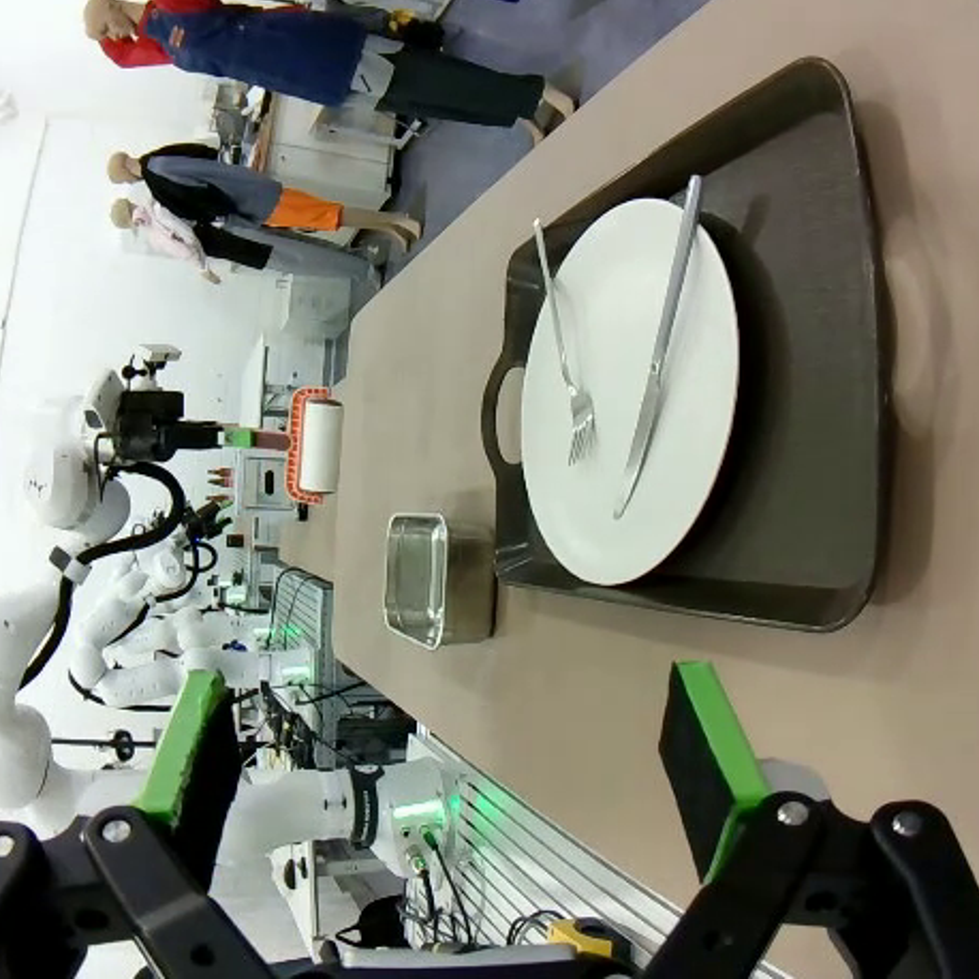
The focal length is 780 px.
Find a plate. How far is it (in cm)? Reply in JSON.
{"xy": [614, 274], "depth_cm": 52.8}
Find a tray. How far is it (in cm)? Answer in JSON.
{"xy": [779, 552], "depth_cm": 38.6}
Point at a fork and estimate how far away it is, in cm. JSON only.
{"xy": [580, 402], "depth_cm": 56.0}
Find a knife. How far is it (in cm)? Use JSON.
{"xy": [650, 402], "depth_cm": 47.5}
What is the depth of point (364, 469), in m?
1.183
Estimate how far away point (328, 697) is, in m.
2.129
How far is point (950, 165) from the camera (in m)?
0.287
